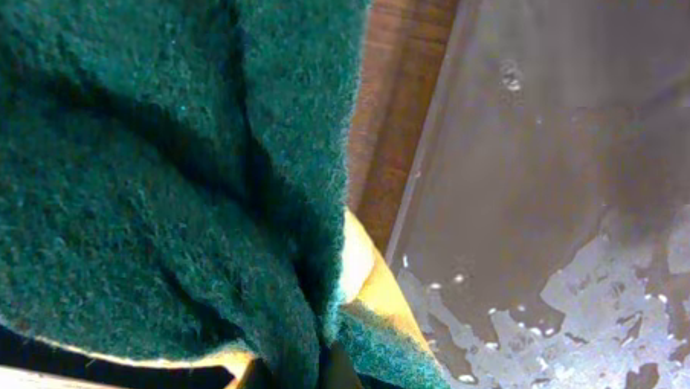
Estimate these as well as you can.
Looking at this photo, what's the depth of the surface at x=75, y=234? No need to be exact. ~75 millimeters
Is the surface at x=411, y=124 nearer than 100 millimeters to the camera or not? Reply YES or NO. NO
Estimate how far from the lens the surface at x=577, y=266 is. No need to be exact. ~244 millimeters
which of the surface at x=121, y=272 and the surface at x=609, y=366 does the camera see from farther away the surface at x=609, y=366
